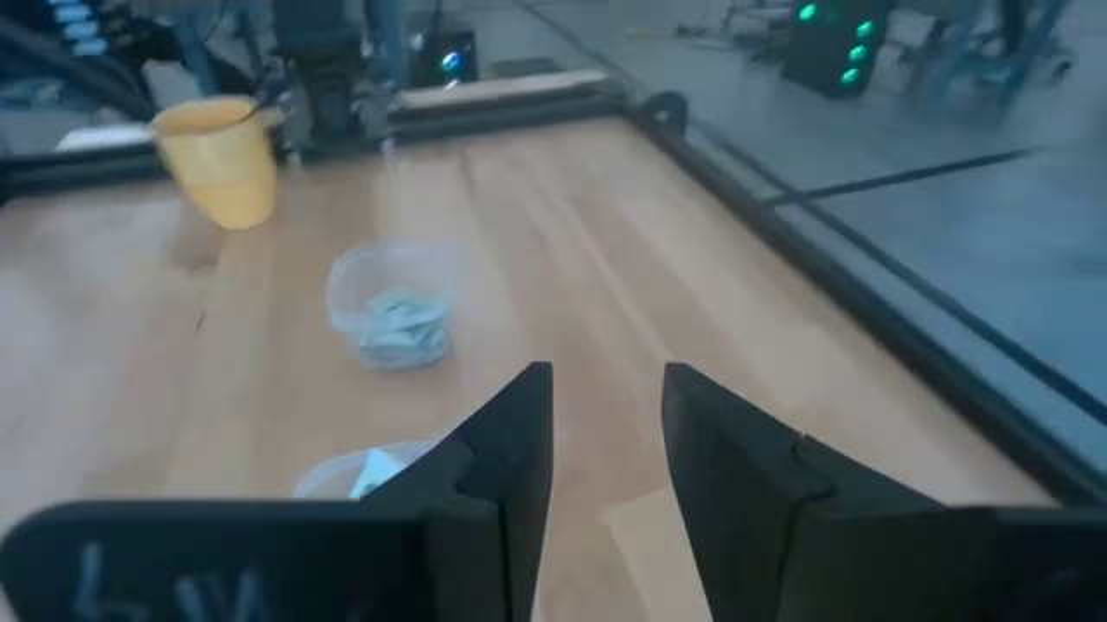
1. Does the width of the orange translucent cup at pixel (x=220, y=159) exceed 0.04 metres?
Yes
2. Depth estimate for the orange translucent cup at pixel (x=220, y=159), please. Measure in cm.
About 48.9 centimetres
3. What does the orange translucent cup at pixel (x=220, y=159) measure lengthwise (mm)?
About 119 millimetres
